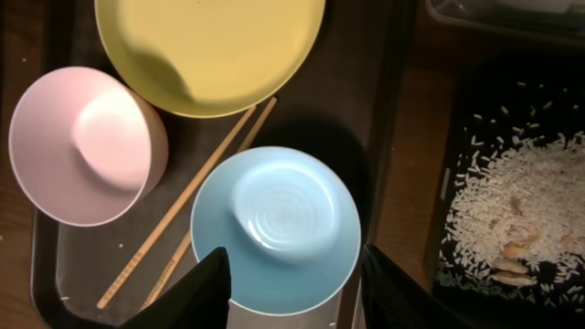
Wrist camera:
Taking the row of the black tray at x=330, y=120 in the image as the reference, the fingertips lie below it.
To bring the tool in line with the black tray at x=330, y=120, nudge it right.
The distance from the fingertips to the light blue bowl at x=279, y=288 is 15.4 centimetres.
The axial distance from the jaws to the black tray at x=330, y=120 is 16.3 centimetres.
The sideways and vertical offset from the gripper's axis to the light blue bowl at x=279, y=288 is 0.9 centimetres to the left and 11.7 centimetres down.
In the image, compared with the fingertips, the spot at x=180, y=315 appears lower.
